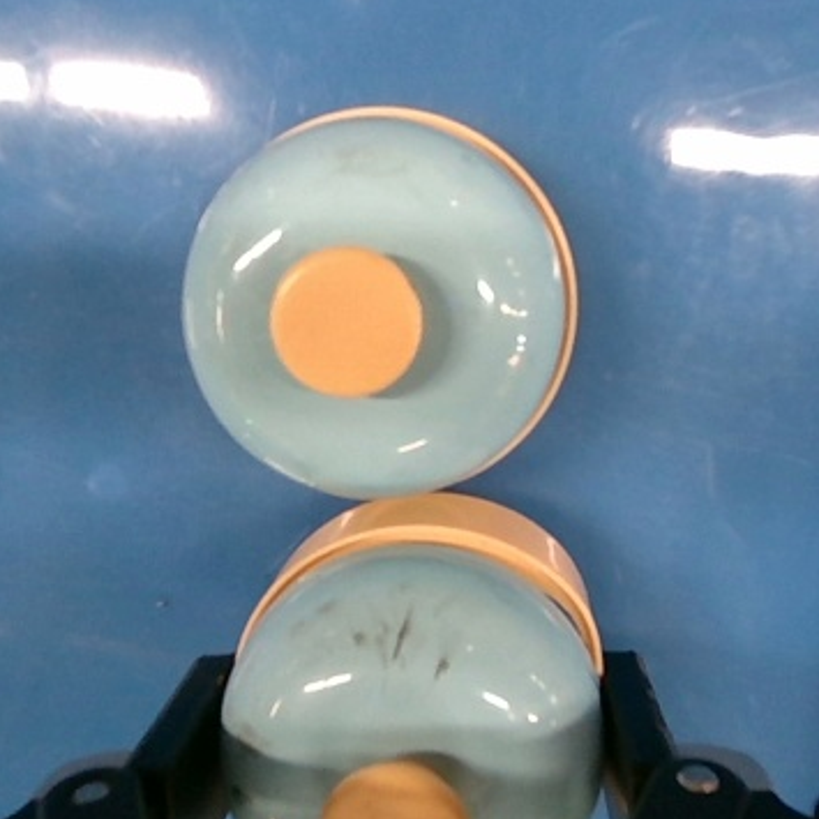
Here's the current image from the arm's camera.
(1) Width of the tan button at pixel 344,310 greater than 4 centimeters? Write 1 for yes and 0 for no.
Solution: 0
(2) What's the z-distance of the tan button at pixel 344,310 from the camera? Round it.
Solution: 12 centimeters
